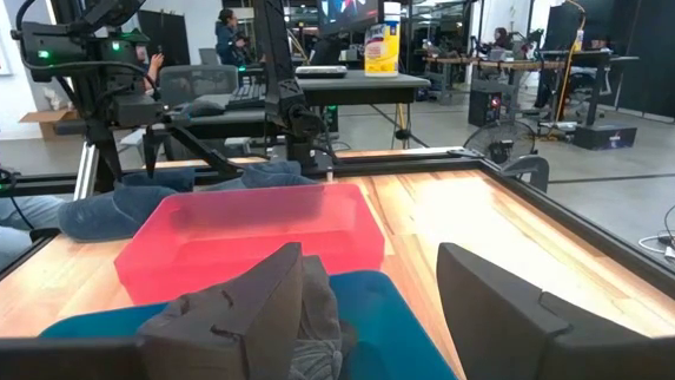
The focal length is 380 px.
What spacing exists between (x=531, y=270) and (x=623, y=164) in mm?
3795

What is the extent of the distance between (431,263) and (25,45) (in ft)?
1.878

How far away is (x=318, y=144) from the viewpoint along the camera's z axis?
76.7 cm

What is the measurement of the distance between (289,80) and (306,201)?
27.2 cm

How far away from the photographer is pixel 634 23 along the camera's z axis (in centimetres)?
451.2

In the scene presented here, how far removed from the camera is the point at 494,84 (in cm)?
447.6

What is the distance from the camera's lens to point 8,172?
2.352 feet

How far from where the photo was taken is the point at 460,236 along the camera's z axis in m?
0.517

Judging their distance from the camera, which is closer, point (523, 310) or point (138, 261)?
point (523, 310)

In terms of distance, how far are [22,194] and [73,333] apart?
23.75 inches

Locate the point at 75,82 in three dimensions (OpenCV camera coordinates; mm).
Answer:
(-376, -155, 546)

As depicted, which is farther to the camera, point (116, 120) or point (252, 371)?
point (116, 120)

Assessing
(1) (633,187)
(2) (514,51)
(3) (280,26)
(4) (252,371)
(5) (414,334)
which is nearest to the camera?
(4) (252,371)

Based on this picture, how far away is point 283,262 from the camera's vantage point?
90 mm

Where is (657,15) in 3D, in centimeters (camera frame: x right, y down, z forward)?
(363.7, -197.2, 432.4)

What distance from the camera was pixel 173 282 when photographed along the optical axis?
0.349 meters

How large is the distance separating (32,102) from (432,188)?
485.4 cm

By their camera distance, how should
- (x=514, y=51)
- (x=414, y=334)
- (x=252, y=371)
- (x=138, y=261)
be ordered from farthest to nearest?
(x=514, y=51)
(x=138, y=261)
(x=414, y=334)
(x=252, y=371)

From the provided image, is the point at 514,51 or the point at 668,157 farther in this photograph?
the point at 514,51

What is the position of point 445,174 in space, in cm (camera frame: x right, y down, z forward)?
(21.4, -3.1, 75.6)

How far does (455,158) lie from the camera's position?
0.808 metres

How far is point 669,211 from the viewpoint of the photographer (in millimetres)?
2498

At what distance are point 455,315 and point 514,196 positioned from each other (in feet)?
1.999
